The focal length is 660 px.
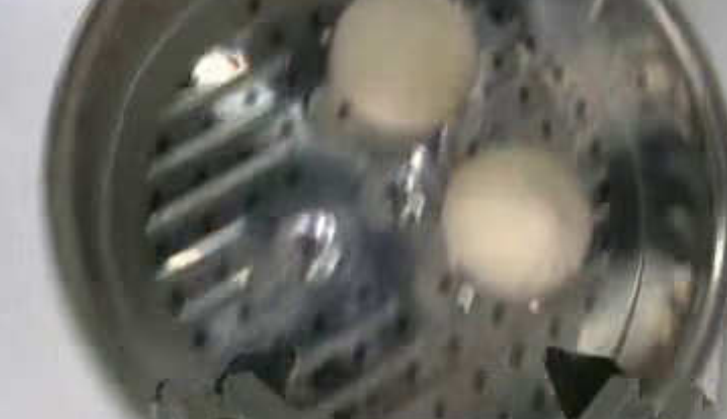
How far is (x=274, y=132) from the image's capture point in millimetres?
343

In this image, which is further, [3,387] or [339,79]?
[3,387]

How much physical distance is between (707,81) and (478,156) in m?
0.110

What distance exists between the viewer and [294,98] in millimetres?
348

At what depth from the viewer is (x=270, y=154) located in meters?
0.341

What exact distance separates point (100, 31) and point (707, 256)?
27.6 centimetres

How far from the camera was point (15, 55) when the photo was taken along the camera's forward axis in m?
0.481

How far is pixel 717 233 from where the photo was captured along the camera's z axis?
284 mm

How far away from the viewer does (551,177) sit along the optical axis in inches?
12.33

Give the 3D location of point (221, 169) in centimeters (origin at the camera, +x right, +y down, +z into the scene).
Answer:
(-7.1, -2.0, 33.6)

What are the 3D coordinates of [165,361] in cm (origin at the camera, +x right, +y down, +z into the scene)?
(-9.2, 7.0, 31.1)

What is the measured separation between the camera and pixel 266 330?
12.83 inches

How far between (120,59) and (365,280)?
155 mm

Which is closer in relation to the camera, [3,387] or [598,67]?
[598,67]

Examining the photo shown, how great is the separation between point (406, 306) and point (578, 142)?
13.1 centimetres

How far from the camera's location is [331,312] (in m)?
0.331

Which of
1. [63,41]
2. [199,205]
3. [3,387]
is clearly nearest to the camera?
[199,205]

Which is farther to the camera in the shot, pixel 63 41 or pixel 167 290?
pixel 63 41

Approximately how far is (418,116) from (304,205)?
7.3 centimetres

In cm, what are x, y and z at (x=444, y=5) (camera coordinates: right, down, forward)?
(4.0, -10.1, 32.6)

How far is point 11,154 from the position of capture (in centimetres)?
46.9

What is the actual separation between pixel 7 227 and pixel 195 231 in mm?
207

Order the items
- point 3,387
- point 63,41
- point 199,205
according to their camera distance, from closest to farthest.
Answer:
point 199,205 < point 3,387 < point 63,41
